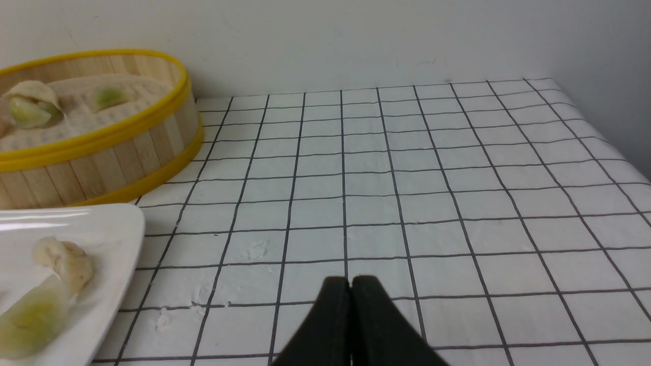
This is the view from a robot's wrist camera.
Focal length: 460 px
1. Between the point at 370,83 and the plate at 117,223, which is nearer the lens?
the plate at 117,223
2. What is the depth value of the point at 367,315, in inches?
The camera is 3.7 inches from the point at 367,315.
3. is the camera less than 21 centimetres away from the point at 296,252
No
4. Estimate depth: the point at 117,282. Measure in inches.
Maybe 12.7 inches.
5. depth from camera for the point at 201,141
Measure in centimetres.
About 51.4 centimetres from the camera.
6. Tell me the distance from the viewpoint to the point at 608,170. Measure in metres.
Roughly 0.405 metres from the viewpoint.
